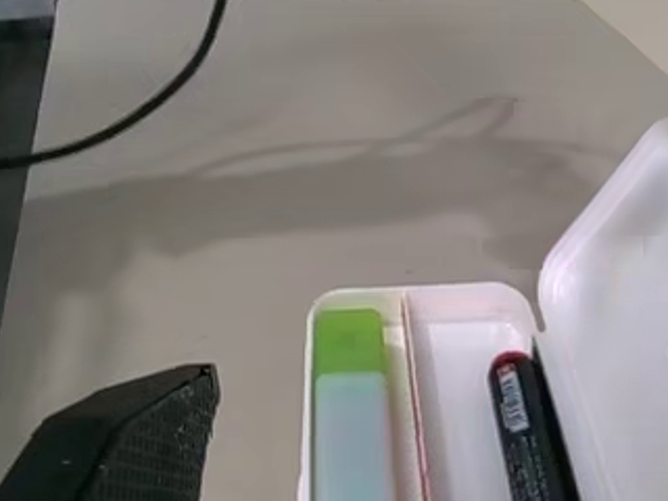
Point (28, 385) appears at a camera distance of 32 centimeters.
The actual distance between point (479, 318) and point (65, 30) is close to 38 centimeters.
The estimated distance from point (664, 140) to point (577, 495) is 11 centimeters.
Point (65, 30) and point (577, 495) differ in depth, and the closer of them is point (577, 495).
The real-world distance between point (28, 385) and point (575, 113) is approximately 32 centimeters.
